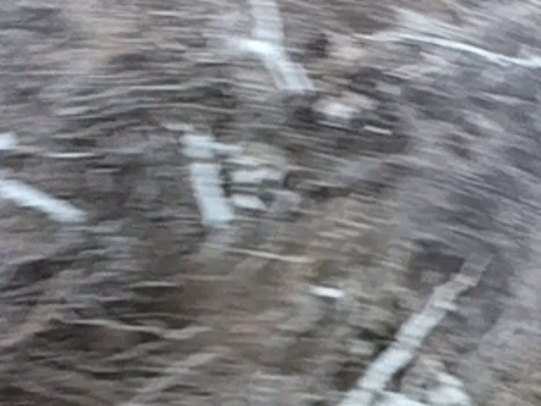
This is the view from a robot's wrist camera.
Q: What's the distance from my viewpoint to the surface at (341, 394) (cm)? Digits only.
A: 22.8
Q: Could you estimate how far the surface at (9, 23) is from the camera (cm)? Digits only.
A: 22.2
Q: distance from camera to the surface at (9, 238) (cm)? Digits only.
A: 19.9
